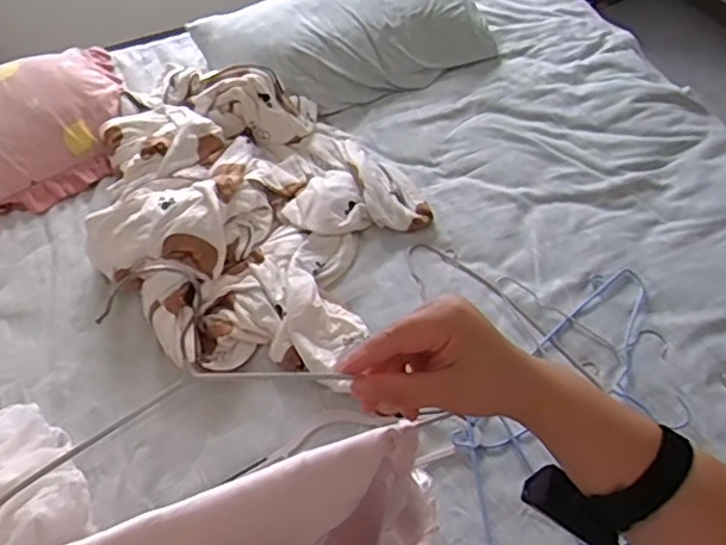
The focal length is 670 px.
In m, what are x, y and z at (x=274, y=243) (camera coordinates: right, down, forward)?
(-0.162, -0.053, 1.233)

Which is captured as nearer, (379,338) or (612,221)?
(379,338)

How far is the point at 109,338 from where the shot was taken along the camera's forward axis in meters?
1.15

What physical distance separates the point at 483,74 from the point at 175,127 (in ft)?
2.51

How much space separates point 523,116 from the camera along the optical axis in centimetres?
151.2

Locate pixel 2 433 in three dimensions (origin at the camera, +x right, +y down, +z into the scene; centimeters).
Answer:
(-52.7, 23.5, 97.6)

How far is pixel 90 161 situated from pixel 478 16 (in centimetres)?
102.6

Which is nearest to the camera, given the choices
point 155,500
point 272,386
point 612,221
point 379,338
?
point 379,338

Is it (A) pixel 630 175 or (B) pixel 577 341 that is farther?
(A) pixel 630 175

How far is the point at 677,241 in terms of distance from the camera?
1.27m

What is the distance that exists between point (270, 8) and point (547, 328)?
1010 millimetres

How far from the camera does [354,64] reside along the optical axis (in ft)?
5.10

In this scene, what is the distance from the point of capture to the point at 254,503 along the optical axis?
0.43m

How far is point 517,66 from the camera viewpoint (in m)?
1.62

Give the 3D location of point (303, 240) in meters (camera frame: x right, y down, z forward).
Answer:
(-0.111, -0.060, 1.244)

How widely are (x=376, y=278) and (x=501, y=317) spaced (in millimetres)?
230

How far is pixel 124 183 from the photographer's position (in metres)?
1.31

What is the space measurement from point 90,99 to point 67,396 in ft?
2.27

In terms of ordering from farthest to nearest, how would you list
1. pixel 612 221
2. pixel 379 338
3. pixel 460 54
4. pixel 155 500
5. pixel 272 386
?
pixel 460 54, pixel 612 221, pixel 272 386, pixel 155 500, pixel 379 338

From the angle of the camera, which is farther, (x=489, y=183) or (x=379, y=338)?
(x=489, y=183)

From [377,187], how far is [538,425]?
92.2 cm

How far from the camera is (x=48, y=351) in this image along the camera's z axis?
115.4 centimetres

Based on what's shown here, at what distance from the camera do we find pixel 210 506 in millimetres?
429
